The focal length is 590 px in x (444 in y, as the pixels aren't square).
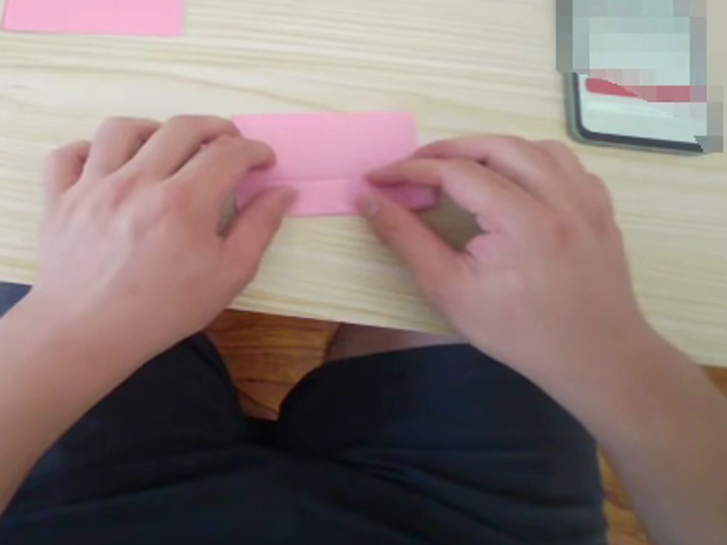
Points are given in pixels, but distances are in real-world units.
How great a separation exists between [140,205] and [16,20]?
0.183 meters

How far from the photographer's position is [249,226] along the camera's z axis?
0.269m

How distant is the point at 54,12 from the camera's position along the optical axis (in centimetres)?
26.7

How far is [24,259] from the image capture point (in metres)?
0.262

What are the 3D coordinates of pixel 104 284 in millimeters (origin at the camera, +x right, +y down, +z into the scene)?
(-99, 10, 224)

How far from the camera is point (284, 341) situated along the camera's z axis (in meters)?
1.023

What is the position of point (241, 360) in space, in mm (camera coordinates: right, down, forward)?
(-191, 181, 979)

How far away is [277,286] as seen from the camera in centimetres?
29.1

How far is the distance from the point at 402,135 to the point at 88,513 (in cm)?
32.0

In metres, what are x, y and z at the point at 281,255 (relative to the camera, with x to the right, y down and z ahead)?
(-0.039, -0.009, 0.294)

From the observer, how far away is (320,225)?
11.92 inches

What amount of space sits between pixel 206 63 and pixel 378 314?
0.633 ft

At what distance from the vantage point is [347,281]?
0.304 m

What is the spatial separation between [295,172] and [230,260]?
87mm

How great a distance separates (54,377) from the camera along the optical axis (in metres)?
0.223

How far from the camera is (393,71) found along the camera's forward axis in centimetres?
32.9
